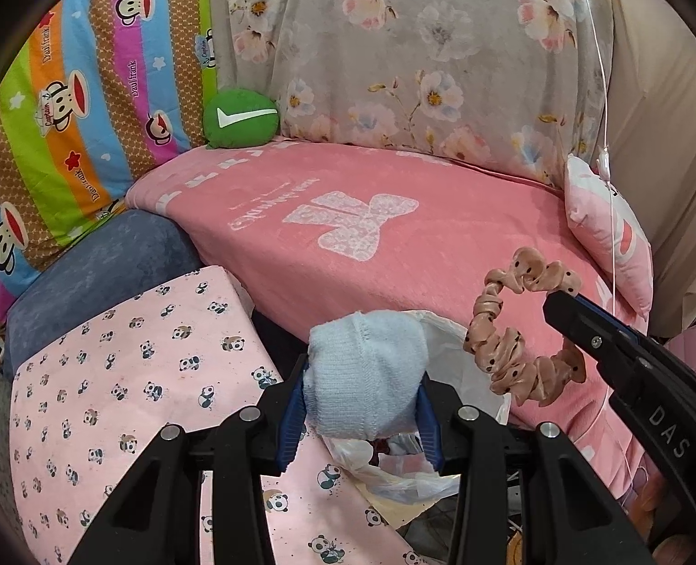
Query: Compared with pixel x=308, y=260, is pixel x=221, y=195 farther from the camera?
Result: Yes
Query: I'd like the distance from the camera to pixel x=274, y=333. No need to be exact.
Result: 65 cm
Query: So how far away from us is pixel x=345, y=80 in this picture? No need to be exact.
Result: 81 cm
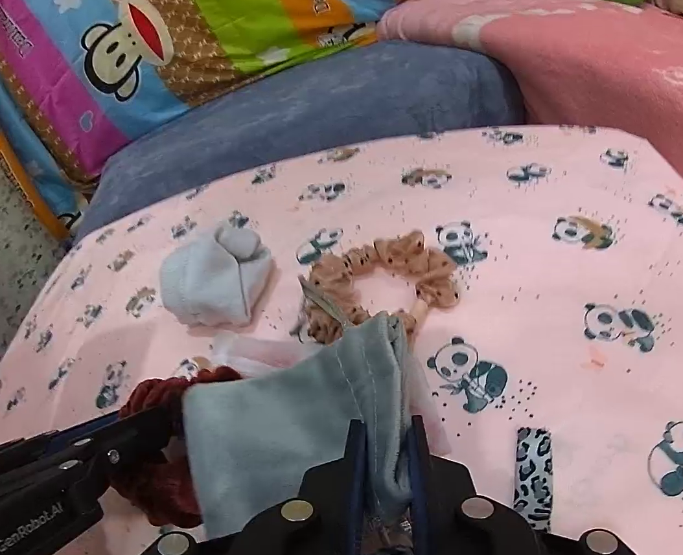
Query: Compared with pixel x=442, y=316, is pixel x=214, y=396 farther from the camera?
Result: No
Query: I'd like the distance from the camera to pixel x=549, y=355. No need to be exact.
Result: 15 cm
Query: So how far away from us is pixel x=64, y=352 in this picture? No need to be exact.
Result: 27 cm
